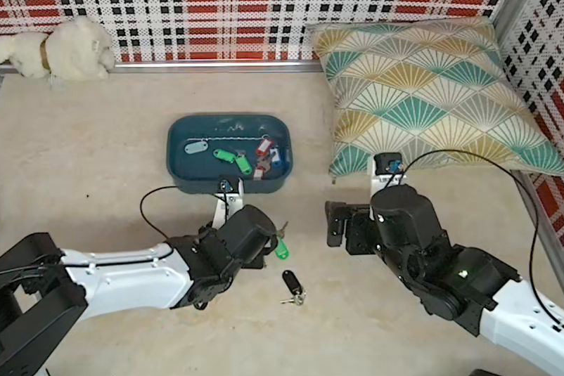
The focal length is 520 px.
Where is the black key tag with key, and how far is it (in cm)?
(292, 282), 90.2 cm
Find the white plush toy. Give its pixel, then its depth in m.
(77, 50), 1.129 m
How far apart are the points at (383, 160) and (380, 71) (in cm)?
35.2
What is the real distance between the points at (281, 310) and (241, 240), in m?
0.278
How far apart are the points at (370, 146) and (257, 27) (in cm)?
43.3
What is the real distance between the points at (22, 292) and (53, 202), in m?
0.511
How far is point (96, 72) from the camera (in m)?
1.165
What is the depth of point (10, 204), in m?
1.013
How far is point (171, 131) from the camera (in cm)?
103.4
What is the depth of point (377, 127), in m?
0.955
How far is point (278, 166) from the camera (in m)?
1.043
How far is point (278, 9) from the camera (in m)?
1.186
